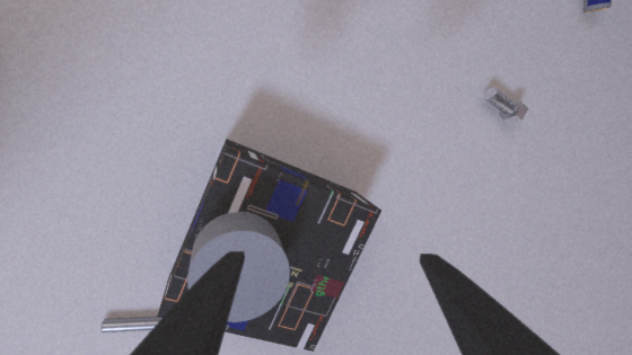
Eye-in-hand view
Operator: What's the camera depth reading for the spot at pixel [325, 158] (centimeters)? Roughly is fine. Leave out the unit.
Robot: 27
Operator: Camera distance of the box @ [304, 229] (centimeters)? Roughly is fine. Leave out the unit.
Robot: 22
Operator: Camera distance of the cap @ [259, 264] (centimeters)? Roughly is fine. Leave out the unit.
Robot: 18
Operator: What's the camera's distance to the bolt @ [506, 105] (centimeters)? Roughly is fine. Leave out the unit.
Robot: 28
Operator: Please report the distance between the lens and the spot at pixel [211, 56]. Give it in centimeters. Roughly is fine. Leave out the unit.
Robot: 23
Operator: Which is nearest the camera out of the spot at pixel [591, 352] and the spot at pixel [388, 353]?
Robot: spot at pixel [388, 353]
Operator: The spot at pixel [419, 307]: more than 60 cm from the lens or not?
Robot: No
